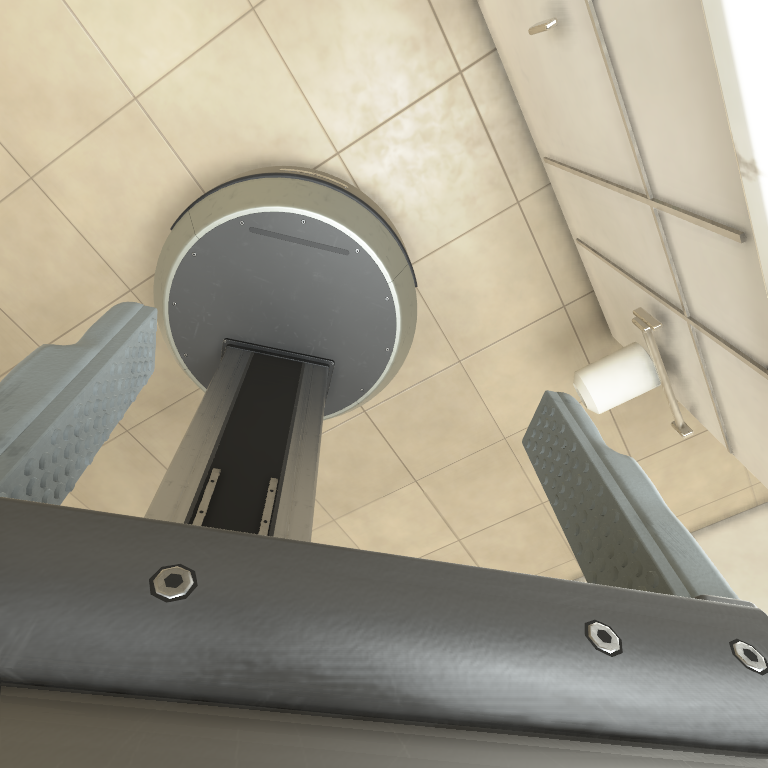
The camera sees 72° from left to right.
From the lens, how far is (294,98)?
109.3cm

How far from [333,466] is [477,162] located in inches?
36.05

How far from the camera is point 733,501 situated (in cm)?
171.6

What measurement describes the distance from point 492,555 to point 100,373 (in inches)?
72.18

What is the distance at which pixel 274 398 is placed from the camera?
0.948 metres

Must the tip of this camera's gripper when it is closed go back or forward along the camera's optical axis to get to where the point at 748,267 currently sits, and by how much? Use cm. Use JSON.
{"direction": "forward", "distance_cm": 41.9}

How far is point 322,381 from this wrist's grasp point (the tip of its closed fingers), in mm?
899

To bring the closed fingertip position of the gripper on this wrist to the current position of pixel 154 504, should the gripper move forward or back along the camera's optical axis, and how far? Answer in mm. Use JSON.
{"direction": "forward", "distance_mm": 516}

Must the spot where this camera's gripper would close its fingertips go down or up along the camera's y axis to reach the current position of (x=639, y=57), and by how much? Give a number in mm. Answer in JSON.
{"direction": "up", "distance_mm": 350}

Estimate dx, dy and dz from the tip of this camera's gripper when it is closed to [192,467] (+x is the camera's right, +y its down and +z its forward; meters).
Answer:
(-0.263, 0.119, 0.591)

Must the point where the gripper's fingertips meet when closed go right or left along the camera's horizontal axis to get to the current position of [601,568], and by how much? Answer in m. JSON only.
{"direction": "right", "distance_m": 0.055}

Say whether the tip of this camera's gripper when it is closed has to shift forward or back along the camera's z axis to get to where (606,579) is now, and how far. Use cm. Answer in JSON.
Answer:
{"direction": "back", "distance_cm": 4.0}

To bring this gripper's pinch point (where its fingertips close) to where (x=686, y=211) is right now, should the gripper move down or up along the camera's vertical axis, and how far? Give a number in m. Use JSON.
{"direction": "up", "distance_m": 0.207}

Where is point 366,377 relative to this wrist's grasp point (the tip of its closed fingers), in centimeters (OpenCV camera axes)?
(-3.0, -1.3, 98.4)

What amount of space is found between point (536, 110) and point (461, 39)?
21.8cm

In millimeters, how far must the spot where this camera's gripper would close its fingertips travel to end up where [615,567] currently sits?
81

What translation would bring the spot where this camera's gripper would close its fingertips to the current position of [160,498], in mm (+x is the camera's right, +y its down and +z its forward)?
(-281, 149, 527)

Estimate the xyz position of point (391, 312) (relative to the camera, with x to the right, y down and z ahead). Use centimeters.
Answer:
(1.5, -14.5, 106.5)

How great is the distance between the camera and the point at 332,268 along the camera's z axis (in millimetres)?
1015

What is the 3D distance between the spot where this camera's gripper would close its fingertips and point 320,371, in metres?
0.934
